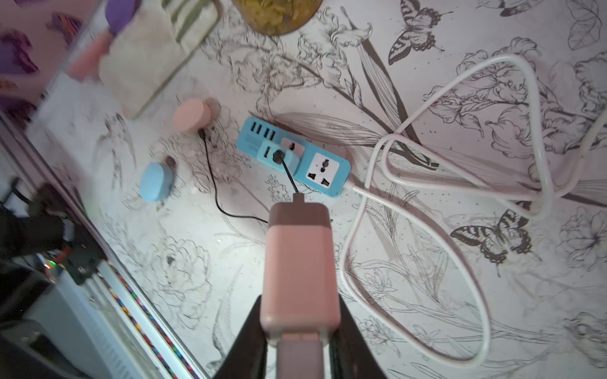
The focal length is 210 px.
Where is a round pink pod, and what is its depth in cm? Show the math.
Location: (193, 113)
Endpoints: (173, 126), (209, 107)
Size in pixels = √((209 − 173)² + (126 − 107)²) = 41 px
Physical size ≈ 6.4 cm
Depth = focal length × physical size ÷ size in pixels = 210 × 6.4 ÷ 41 = 32.8 cm
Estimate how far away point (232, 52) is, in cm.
34.6
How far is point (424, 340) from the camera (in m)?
0.264
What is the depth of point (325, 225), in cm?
8.1
